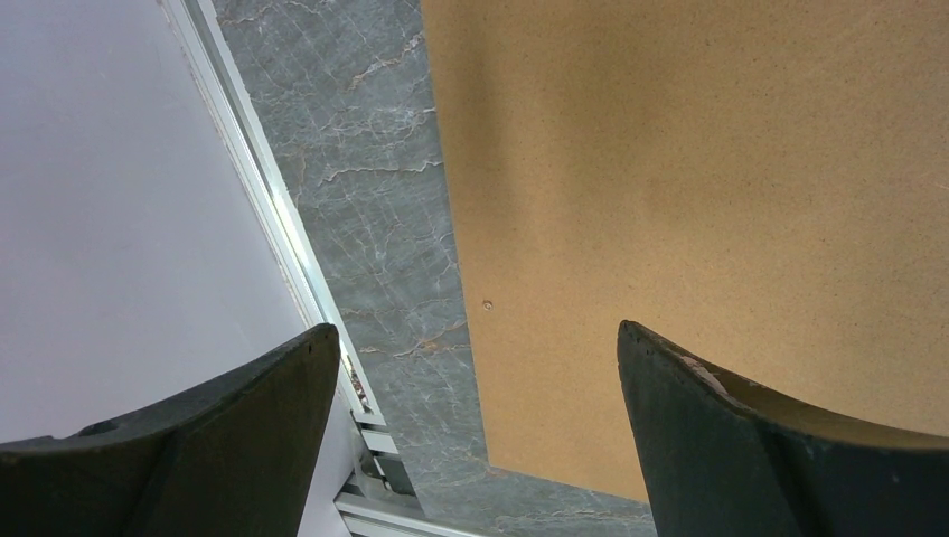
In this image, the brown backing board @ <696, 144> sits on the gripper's right.
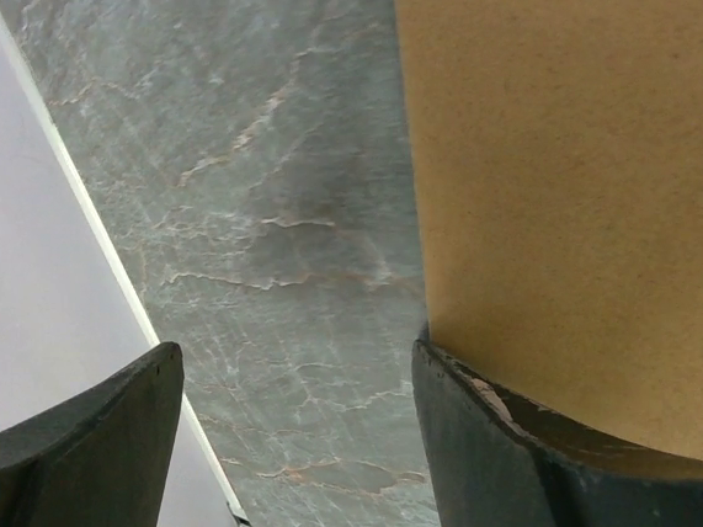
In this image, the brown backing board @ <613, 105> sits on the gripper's right.
